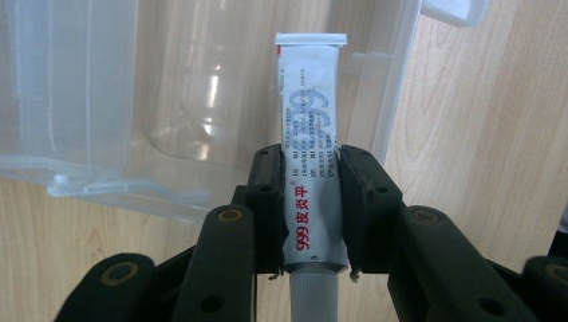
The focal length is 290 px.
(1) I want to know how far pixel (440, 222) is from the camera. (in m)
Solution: About 0.071 metres.
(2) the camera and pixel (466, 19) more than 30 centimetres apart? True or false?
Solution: false
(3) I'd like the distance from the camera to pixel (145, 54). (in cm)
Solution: I'd say 24.5 centimetres.
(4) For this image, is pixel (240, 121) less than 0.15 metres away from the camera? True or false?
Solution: false
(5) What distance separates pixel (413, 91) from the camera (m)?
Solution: I'd say 0.227 metres.
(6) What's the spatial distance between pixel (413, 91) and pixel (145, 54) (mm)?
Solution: About 222 millimetres.
